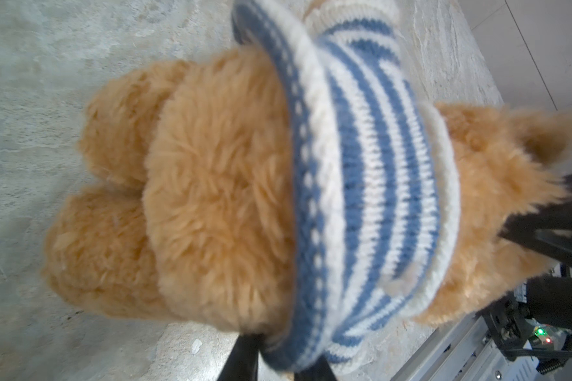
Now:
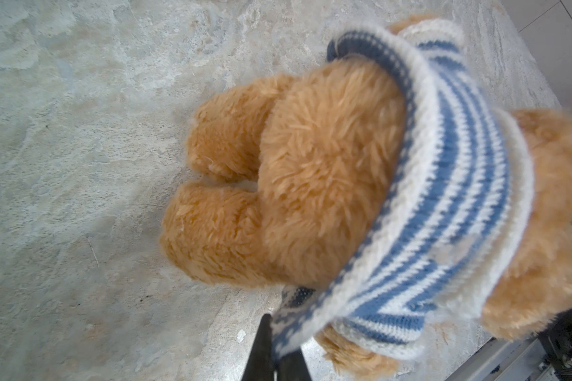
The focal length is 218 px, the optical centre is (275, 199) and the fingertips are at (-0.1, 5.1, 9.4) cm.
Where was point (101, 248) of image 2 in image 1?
[9, 259]
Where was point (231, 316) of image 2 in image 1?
[185, 326]
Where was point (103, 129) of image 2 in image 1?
[9, 107]
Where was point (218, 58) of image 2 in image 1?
[166, 28]
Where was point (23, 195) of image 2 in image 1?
out of view
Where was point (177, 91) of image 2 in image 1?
[114, 65]
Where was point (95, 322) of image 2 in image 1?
[3, 351]
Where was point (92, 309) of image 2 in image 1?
out of view
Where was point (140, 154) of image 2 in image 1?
[64, 139]
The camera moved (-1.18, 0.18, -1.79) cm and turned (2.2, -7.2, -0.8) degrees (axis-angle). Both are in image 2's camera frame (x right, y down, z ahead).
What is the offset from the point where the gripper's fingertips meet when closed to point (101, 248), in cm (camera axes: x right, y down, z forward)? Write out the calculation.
Match in image 1: (9, 259)
Lens distortion: small
Without the rotation = (9, 259) rotated by (-2.2, 7.2, 0.8) degrees = (66, 257)
Parallax in x = 66 - 101 = -35 px
Pixels from centre = 66 - 275 = -209 px
Depth = (focal length * move right - pixels from centre * move ahead) / parallax = (218 * (-1.18) - (-209) * (-1.79)) / (-35) = (-257.24 - 374.11) / (-35) = -631.35 / (-35) = 18.0 cm
Right of the camera ≈ -14.4 cm
Down from the camera ≈ 3.8 cm
Offset = (right, down, depth) - fingertips = (-14.4, 3.8, 18.0) - (-0.1, 5.1, 9.4) = (-14.3, -1.3, 8.6) cm
Would closing now pinch that exact spot? no
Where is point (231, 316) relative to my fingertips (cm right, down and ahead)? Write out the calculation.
Match in image 1: (185, 326)
Lens distortion: small
Without the rotation = (185, 326) rotated by (-2.2, 7.2, 0.8) degrees = (212, 331)
Parallax in x = 212 - 231 = -19 px
Pixels from centre = 212 - 275 = -63 px
Depth = (focal length * move right - pixels from centre * move ahead) / parallax = (218 * (-1.18) - (-63) * (-1.79)) / (-19) = (-257.24 - 112.77) / (-19) = -370.01 / (-19) = 19.5 cm
Right of the camera ≈ -3.9 cm
Down from the camera ≈ 9.8 cm
Offset = (right, down, depth) - fingertips = (-3.9, 9.8, 19.5) - (-0.1, 5.1, 9.4) = (-3.8, 4.7, 10.1) cm
Would closing now pinch that exact spot? no
